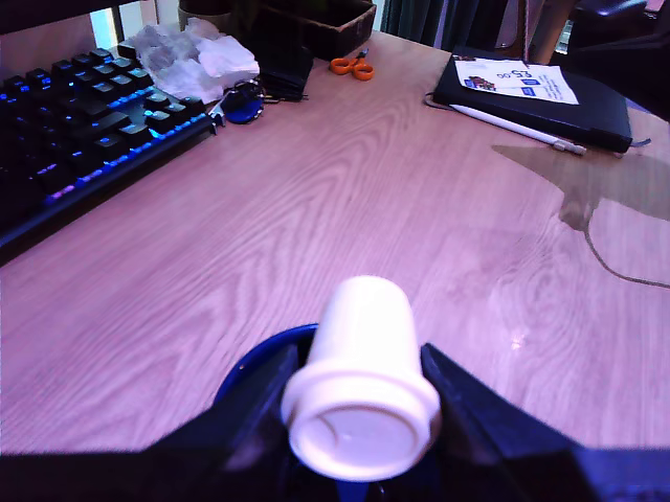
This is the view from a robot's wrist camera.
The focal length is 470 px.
The black notebook at (565, 120) or the cream-white capsule at (362, 381): which one is nearer the camera?
The cream-white capsule is nearer the lens.
What is the direct line distance between the white pen at (513, 127) and the black notebook at (565, 120)?
approx 0.054 m
what depth is the white pen at (513, 127) at
It's roughly 0.503 m from the lens.
How far away from the viewer does the point at (527, 324) sit?
The camera is 0.317 m from the point at (527, 324).
Camera-to-point at (430, 436) range?
0.100 m from the camera.
